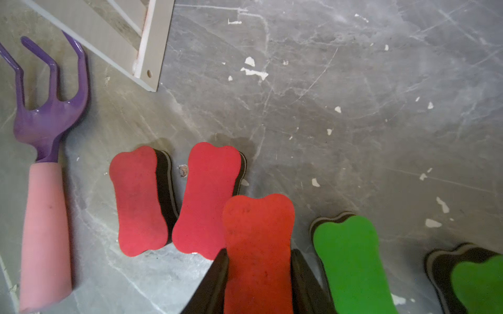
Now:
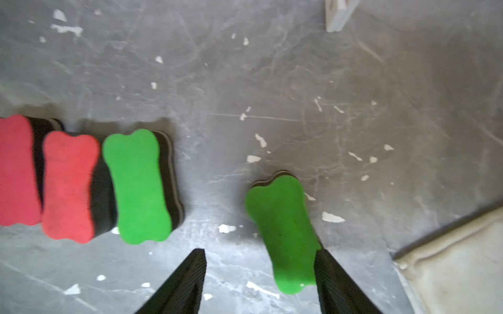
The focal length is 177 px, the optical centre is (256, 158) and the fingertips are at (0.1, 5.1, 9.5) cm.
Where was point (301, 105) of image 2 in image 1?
[492, 175]
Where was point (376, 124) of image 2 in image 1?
out of view
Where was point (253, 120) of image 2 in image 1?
[435, 182]
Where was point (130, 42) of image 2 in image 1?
[312, 91]
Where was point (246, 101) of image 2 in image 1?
[428, 162]
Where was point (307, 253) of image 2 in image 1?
out of view
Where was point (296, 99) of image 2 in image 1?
[486, 168]
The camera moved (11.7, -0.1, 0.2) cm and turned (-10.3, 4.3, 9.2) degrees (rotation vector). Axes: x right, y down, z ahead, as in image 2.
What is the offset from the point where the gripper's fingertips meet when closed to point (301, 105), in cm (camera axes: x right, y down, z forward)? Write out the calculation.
In image 1: (492, 175)
Lens distortion: small
Without the rotation = (492, 175) rotated by (10.3, -4.3, -9.2) degrees = (459, 109)
Parallax in x = 459 - 301 = 158 px
Pixels from centre = 459 - 256 = 203 px
Depth = (focal length * move right - pixels from centre * move ahead) / parallax = (177 * 11.7 - 203 * 0.2) / 158 = (2070.9 - 40.6) / 158 = 2030.3 / 158 = 12.8 cm
Right of the camera ≈ 3.3 cm
Down from the camera ≈ -3.6 cm
From the fingertips = (right, down, depth) - fingertips = (3.3, -3.6, 12.8) - (0.1, 5.1, 9.5) = (3.2, -8.7, 3.3) cm
Between the fingers? no
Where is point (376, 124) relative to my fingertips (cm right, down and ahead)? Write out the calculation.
In image 1: out of view, so can't triangulate
Estimated depth ≈ 12.6 cm
Right of the camera = (x - centre x) * depth / focal length = (376 - 256) * 12.6 / 177 = 8.5 cm
Down from the camera = (y - centre y) * depth / focal length = (124 - 158) * 12.6 / 177 = -2.4 cm
From the fingertips = (right, down, depth) - fingertips = (8.5, -2.4, 12.6) - (0.1, 5.1, 9.5) = (8.4, -7.5, 3.1) cm
Between the fingers? no
